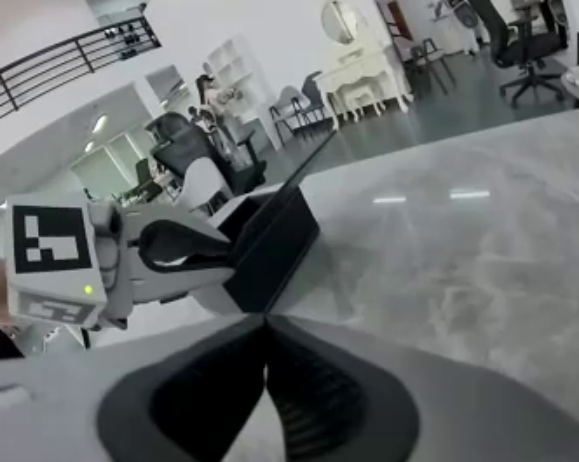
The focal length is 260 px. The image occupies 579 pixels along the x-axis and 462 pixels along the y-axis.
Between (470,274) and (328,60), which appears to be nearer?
(470,274)

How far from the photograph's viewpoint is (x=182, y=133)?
4.873ft

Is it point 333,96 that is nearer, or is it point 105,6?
point 333,96

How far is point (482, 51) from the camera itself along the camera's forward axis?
330.1 cm

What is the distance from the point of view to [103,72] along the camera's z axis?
11.612 feet

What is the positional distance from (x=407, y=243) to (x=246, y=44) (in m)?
4.356

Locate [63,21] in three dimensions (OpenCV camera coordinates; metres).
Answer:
(-4.269, -3.810, 2.925)

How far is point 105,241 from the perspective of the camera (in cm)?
18.4

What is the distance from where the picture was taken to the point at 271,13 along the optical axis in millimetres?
2946

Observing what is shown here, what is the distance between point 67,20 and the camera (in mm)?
2961

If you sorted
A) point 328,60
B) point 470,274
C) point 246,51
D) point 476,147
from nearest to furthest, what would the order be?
1. point 470,274
2. point 476,147
3. point 328,60
4. point 246,51

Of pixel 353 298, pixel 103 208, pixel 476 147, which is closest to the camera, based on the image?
pixel 103 208

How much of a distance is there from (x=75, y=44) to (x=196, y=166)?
4.712 m

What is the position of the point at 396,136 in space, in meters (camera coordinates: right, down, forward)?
(1.100, -0.919, 2.461)

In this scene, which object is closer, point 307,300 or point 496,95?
point 307,300

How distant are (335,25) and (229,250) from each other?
368.4 cm

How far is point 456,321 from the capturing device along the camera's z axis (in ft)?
0.789

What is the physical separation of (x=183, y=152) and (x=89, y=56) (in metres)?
4.507

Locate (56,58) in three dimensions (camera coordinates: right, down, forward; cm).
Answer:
(-413.9, -292.4, 298.2)

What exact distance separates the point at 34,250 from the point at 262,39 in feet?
14.081

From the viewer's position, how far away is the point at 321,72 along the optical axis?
129.20 inches

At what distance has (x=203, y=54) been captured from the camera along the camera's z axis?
12.902 ft

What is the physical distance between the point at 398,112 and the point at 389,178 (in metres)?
2.979
